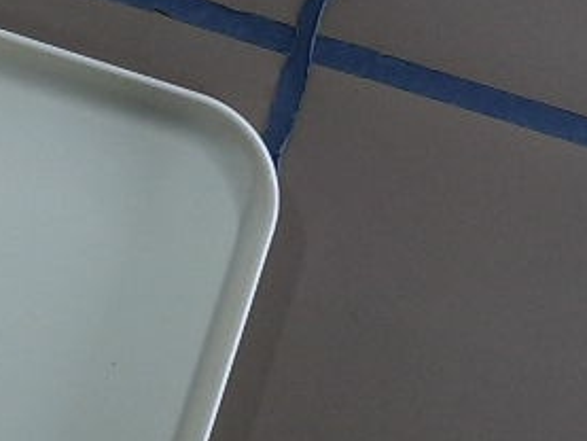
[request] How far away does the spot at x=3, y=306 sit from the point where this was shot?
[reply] 12.4 in.
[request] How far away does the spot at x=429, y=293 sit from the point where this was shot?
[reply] 12.9 in.
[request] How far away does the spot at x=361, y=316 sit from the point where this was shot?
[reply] 12.8 in.
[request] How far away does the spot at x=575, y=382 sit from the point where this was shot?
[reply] 13.0 in.
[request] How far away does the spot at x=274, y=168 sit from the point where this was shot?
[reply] 12.9 in.
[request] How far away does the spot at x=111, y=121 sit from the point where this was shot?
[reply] 12.6 in.
